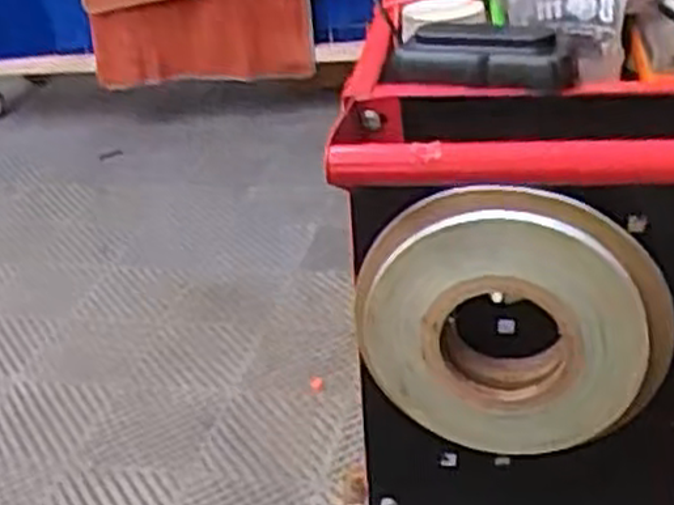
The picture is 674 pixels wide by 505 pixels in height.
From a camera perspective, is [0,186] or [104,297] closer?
[104,297]

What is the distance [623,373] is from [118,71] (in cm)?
207.5

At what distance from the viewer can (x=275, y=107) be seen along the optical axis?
272.6cm

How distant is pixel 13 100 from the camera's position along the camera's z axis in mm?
2659

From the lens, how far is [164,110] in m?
2.50

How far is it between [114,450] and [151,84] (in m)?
1.26

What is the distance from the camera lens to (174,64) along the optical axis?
2.39 metres

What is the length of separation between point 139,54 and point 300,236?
2.238 ft

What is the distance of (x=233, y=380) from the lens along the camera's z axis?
1.61 metres

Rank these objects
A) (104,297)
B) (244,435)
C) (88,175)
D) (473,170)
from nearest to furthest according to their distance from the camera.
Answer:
(473,170) < (244,435) < (104,297) < (88,175)

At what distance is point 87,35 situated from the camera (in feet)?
7.92

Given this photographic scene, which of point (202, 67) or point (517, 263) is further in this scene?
point (202, 67)

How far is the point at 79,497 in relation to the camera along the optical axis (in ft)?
4.53

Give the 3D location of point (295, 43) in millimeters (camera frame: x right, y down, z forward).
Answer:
(-101, -504, 2336)

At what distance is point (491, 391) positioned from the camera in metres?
0.60

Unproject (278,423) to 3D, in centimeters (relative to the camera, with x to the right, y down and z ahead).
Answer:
(-9.1, 26.3, 149.4)

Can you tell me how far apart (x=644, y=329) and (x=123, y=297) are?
4.552ft

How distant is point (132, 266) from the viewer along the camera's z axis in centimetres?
191.7

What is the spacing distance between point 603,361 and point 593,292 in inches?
1.89

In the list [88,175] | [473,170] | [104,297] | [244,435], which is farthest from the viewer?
[88,175]

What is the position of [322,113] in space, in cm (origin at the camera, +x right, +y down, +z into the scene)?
(-4.0, -38.6, 268.0)

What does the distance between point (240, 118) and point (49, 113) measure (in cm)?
52.8

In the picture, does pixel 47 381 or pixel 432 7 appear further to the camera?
pixel 47 381
